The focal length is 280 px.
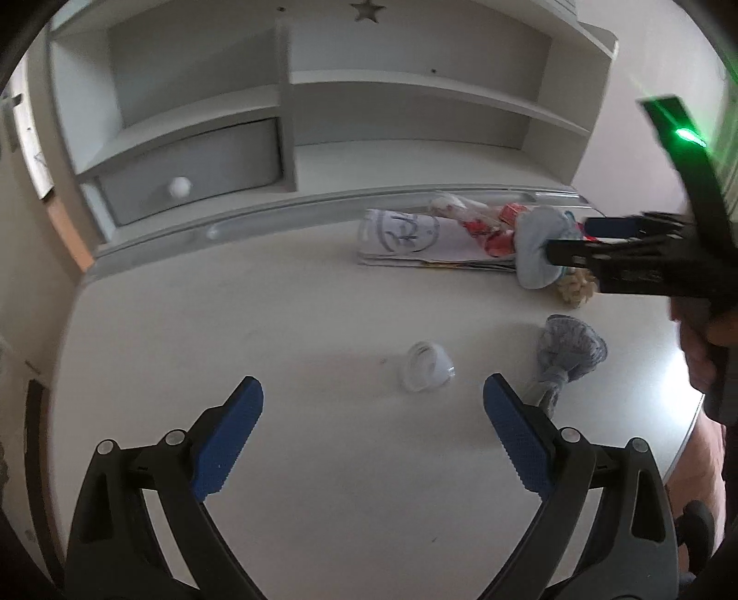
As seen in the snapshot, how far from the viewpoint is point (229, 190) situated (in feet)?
0.930

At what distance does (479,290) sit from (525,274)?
0.046 meters

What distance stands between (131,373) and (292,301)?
0.471ft

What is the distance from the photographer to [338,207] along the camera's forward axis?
0.928 ft

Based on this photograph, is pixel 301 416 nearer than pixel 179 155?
Yes

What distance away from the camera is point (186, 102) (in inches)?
10.15

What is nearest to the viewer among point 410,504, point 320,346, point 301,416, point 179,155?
point 410,504

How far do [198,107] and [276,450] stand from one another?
0.365m

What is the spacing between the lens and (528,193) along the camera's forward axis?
0.358 metres

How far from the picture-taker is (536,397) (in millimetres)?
141

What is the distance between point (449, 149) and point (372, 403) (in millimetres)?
434

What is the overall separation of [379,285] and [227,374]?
12.9cm

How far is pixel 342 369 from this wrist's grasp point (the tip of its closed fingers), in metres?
0.049

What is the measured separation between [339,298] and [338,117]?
318mm

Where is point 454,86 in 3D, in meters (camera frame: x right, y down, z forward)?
(0.105, -0.269, 0.270)

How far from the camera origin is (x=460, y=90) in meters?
0.248

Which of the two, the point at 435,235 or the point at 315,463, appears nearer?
the point at 315,463

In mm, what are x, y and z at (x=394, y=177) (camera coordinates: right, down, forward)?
(30, -155, 333)

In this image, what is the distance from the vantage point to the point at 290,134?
0.240m

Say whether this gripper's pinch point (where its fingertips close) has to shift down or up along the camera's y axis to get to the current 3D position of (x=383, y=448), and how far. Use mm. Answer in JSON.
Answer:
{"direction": "down", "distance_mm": 49}

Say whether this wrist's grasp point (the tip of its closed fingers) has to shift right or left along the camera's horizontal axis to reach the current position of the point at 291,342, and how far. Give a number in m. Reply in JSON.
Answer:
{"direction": "left", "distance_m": 0.053}

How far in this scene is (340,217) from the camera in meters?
0.272

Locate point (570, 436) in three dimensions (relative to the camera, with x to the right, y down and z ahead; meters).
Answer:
(0.060, 0.041, 0.063)

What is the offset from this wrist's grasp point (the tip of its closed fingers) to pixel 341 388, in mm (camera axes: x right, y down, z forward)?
(-18, 19, 37)

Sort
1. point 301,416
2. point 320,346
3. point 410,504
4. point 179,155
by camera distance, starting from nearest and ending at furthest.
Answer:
point 410,504 → point 301,416 → point 320,346 → point 179,155

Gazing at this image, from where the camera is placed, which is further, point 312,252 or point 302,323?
point 312,252

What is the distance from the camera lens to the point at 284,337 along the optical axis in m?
0.186
